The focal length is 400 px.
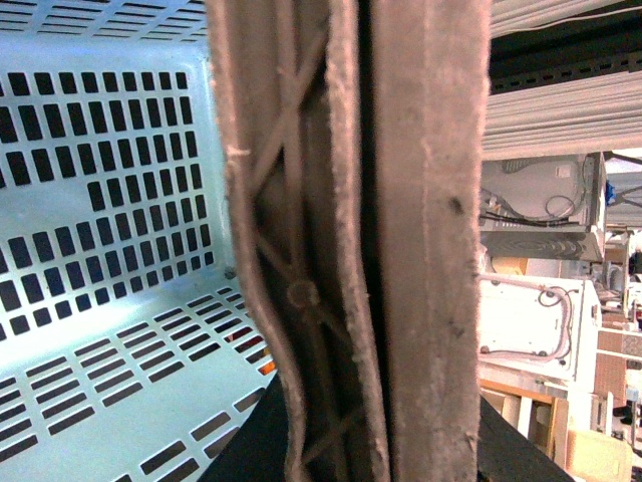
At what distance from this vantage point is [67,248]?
0.928 ft

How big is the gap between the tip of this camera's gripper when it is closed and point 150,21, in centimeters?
22.4

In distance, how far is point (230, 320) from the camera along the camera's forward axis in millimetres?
319

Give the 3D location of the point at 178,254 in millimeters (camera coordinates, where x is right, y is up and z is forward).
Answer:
(-122, -8, 342)

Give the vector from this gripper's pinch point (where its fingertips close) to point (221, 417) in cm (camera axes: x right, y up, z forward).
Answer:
(-6.8, -8.1, 13.5)

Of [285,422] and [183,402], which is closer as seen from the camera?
[285,422]

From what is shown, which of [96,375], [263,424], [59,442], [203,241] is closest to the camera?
[263,424]

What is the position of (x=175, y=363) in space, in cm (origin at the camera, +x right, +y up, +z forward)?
(-10.2, -8.2, 27.9)

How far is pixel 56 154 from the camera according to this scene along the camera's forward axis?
0.263 meters

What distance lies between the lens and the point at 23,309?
274mm

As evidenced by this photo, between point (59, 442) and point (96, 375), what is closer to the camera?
point (59, 442)

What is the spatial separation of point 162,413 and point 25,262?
140 millimetres

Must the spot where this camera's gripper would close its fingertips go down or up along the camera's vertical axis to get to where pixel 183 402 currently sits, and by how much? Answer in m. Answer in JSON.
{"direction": "down", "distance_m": 0.076}

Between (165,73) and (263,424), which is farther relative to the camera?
(165,73)

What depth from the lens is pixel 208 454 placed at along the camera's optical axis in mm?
214

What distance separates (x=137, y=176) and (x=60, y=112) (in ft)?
0.210

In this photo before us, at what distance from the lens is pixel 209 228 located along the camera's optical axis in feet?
1.167

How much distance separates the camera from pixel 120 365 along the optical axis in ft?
0.914

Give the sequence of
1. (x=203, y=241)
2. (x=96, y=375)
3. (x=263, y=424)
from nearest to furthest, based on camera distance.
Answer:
(x=263, y=424) < (x=96, y=375) < (x=203, y=241)

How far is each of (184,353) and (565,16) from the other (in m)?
0.677

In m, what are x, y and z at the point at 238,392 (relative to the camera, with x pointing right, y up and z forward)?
(-0.052, -0.094, 0.254)

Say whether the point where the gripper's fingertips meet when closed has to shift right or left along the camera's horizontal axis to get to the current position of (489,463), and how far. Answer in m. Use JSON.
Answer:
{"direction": "right", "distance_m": 0.019}

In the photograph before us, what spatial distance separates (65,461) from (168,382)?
6.7cm

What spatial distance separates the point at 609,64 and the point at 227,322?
655 millimetres

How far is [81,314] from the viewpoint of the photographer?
11.84 inches

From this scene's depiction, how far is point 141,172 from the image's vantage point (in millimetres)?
305

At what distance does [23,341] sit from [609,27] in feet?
2.568
